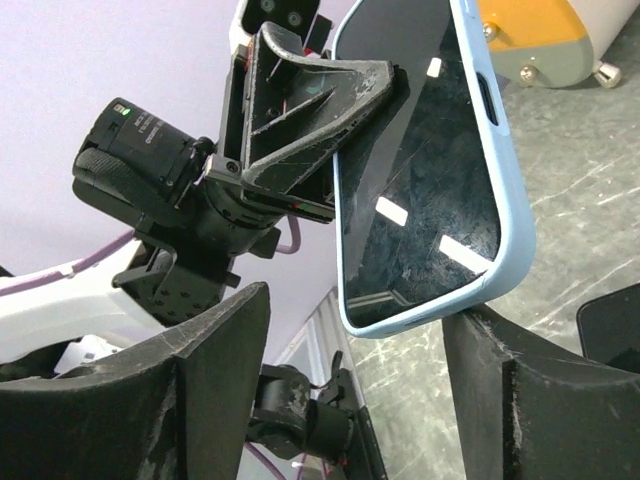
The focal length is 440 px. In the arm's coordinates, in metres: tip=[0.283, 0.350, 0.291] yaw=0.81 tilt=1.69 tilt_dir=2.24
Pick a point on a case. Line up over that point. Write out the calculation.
Case: pixel (501, 180)
Going straight down, the gripper lands at: (356, 292)
Gap right in the picture ≈ 0.065 m
Gap up in the picture ≈ -0.015 m (measured in the arm's xy plane; from this camera angle, the point appears above the landing spot)
Picture right, in the arm's axes = (cos(yaw), sin(yaw)) = (cos(0.81), sin(0.81)) = (0.689, 0.724)
Picture up, in the arm's axes = (-sin(yaw), cos(yaw)) = (-0.724, 0.689)
Move = gap right × picture right + gap up × picture up = 0.065 × (0.689, 0.724) + (-0.015) × (-0.724, 0.689) = (0.056, 0.037) m
Goal = tip + move = (0.283, 0.350) + (0.056, 0.037) = (0.339, 0.387) m
Length of the move = √(0.056² + 0.037²) = 0.067 m
Lined up before moving (within 0.02 m)? 0.067 ≥ 0.02, so no
